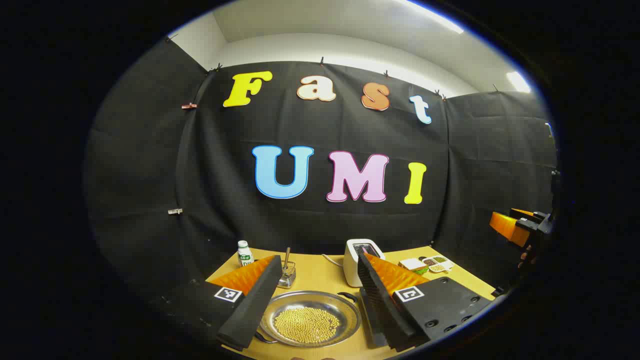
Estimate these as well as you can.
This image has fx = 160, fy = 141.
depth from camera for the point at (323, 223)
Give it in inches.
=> 35.4
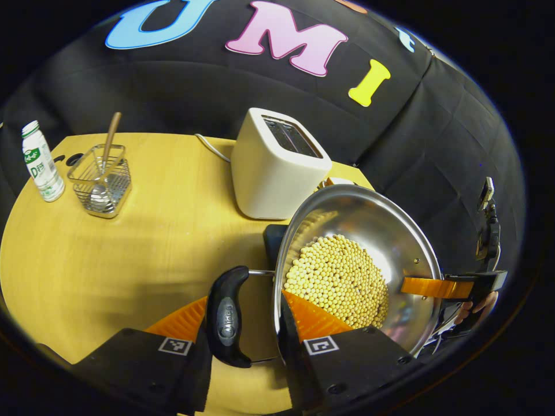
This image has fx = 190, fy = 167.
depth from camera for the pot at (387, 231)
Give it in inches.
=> 9.6
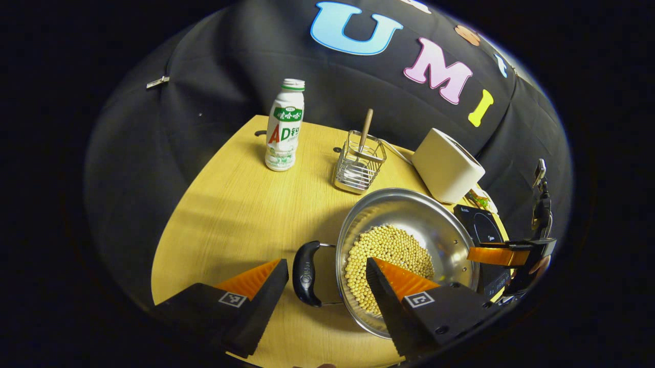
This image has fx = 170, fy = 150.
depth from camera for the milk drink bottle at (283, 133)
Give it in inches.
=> 10.3
